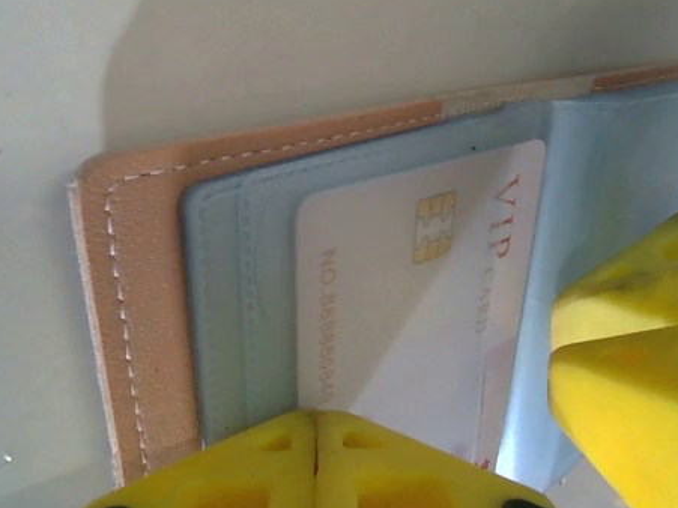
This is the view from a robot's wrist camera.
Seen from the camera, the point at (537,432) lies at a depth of 138 mm.
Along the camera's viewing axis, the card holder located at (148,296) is 74 mm out.
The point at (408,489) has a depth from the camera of 74 mm.
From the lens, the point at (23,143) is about 62 mm away.
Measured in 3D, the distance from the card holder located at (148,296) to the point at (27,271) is 14 mm.
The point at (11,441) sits 74 mm from the camera.
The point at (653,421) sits 89 mm from the camera.
